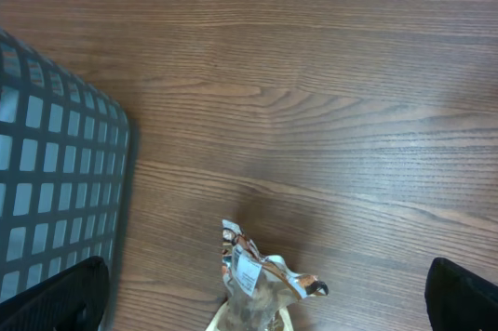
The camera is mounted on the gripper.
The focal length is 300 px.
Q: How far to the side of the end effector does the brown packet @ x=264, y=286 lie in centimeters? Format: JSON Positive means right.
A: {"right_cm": 0.2}
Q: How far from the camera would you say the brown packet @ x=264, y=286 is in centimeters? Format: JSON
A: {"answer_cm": 30.5}
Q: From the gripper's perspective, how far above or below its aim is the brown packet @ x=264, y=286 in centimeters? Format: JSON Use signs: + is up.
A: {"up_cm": -16.9}
